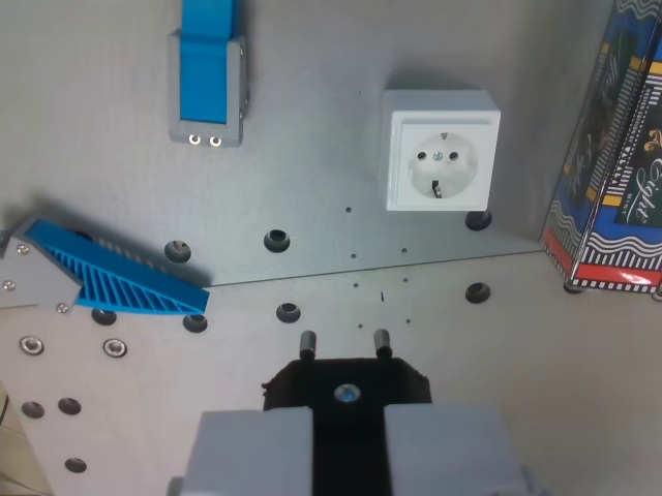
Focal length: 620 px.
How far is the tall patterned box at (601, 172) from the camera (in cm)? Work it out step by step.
Actual span ≈ 14.6 cm
Opposite edges: (601, 47), (601, 287)
Span in the image = 287 − 47 = 240 px
Distance = focal length × actual span ÷ span in the image = 620 × 14.6 ÷ 240 = 37.7 cm
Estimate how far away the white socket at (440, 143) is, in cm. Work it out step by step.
Actual span ≈ 7.4 cm
Opposite edges: (440, 90), (440, 210)
Span in the image = 210 − 90 = 120 px
Distance = focal length × actual span ÷ span in the image = 620 × 7.4 ÷ 120 = 38.2 cm
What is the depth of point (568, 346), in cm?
48.8
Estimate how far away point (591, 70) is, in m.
0.385
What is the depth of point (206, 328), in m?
0.471
